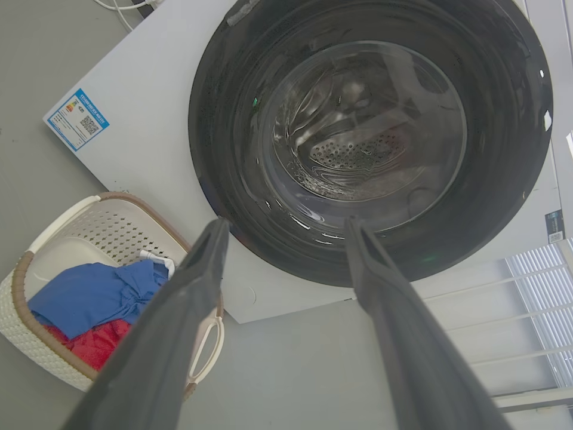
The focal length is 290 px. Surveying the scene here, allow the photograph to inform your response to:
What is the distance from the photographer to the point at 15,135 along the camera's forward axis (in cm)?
50.0

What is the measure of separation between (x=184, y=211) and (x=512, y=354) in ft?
6.163

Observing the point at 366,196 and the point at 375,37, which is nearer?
the point at 375,37

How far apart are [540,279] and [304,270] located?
1.659 m

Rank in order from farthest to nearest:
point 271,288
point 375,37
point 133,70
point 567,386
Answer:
point 567,386
point 271,288
point 133,70
point 375,37

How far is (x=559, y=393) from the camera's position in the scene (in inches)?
54.09

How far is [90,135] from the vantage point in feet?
1.690

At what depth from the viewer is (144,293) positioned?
1.566ft

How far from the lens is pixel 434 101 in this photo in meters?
0.393

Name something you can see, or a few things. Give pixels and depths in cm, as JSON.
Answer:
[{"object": "door", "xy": [369, 138], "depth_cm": 47.0}]

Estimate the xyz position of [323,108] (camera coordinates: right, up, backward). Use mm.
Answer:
(58, 169, -458)

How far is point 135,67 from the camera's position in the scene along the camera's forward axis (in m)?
0.432

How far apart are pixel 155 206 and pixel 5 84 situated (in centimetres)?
33.7

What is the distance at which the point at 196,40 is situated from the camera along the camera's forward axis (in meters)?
0.394

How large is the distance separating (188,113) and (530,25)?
441 millimetres

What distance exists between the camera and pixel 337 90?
0.434 metres

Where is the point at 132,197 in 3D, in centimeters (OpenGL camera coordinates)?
(-24.7, 2.7, -47.6)

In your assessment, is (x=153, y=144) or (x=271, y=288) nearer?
(x=153, y=144)
